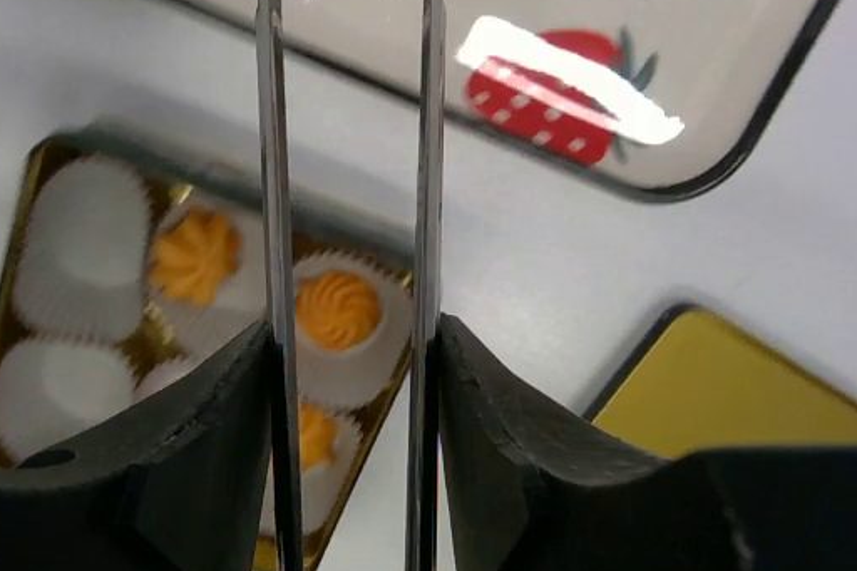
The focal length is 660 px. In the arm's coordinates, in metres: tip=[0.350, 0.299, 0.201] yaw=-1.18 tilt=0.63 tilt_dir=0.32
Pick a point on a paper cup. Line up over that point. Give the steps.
Paper cup: at (77, 288)
Going straight down, the gripper lands at: (351, 203)
Offset right in the picture ≈ -0.125 m
Offset up in the picture ≈ -0.032 m
Picture right, in the arm's axes = (cos(yaw), sin(yaw)) = (cos(-1.18), sin(-1.18)) = (0.381, -0.925)
Picture up, in the arm's axes = (-sin(yaw), cos(yaw)) = (0.925, 0.381)
Move = offset right × picture right + offset up × picture up = -0.125 × (0.381, -0.925) + (-0.032) × (0.925, 0.381) = (-0.077, 0.103) m
Goal = tip + move = (0.350, 0.299) + (-0.077, 0.103) = (0.273, 0.402) m
Distance to move = √((-0.077)² + 0.103²) = 0.129 m
Lined up already (within 0.02 m)? 0.129 ≥ 0.02, so no
